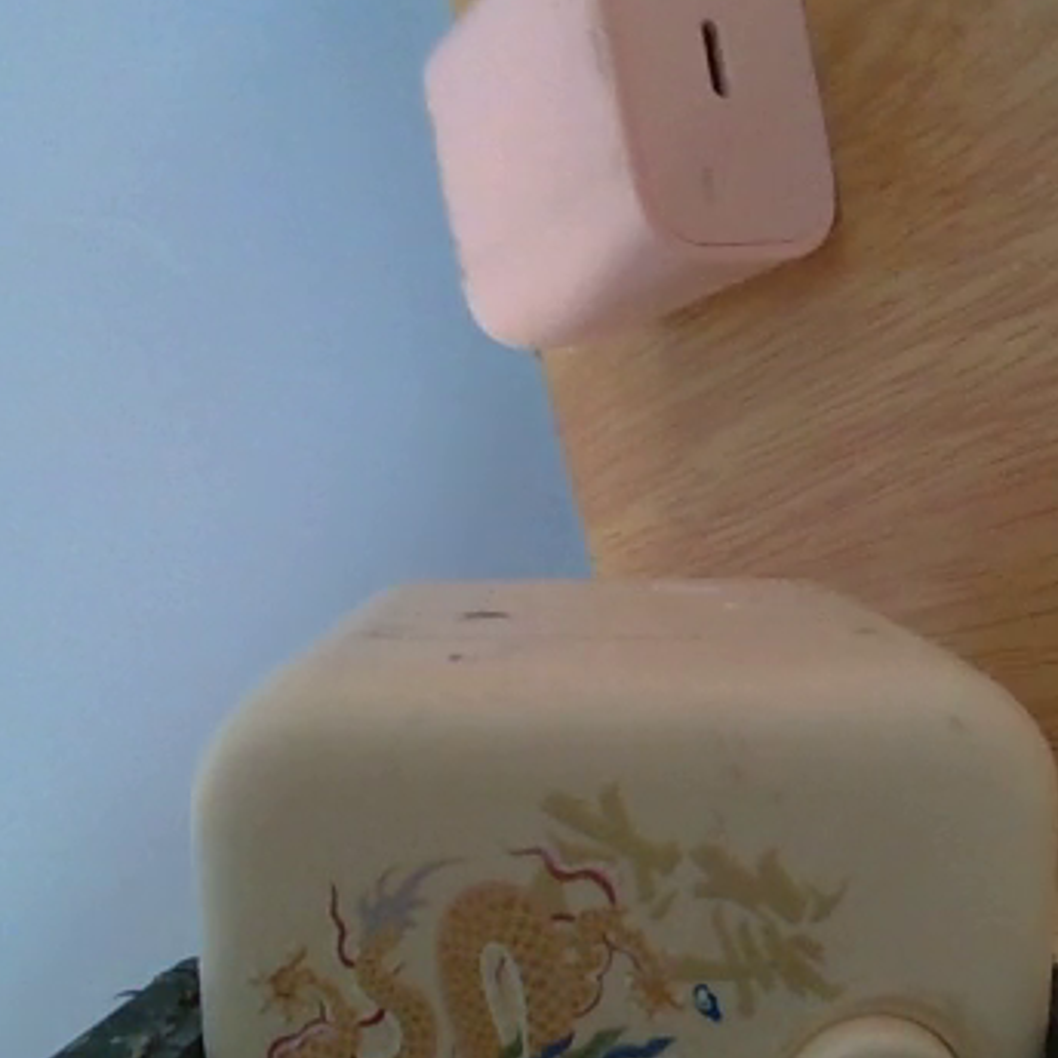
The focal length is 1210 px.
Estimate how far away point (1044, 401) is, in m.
0.116
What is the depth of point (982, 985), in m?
0.076
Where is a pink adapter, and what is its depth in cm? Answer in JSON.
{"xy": [622, 93], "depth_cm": 11.9}
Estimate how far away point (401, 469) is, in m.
0.234
